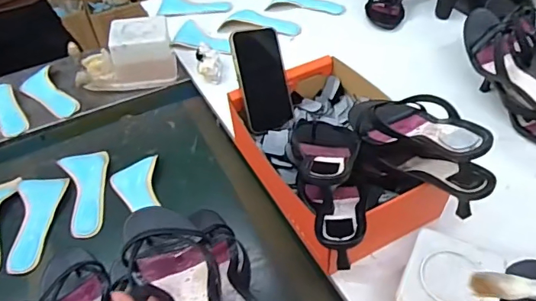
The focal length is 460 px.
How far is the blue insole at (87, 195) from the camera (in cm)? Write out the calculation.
Edges: (78, 155), (94, 236)
Real size across the view ≈ 13.7 cm
Size in pixels = √((94 − 78)² + (236 − 155)²) = 83 px
Depth = focal length × real size / size in pixels = 460 × 13.7 / 83 = 75.9 cm
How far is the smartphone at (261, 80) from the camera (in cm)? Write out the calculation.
Edges: (251, 29), (273, 130)
Real size across the view ≈ 16.0 cm
Size in pixels = √((273 − 251)² + (130 − 29)²) = 103 px
Depth = focal length × real size / size in pixels = 460 × 16.0 / 103 = 71.5 cm
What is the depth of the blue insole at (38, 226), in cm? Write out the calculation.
Edges: (45, 179), (9, 274)
Real size across the view ≈ 16.0 cm
Size in pixels = √((45 − 9)² + (274 − 179)²) = 102 px
Depth = focal length × real size / size in pixels = 460 × 16.0 / 102 = 72.2 cm
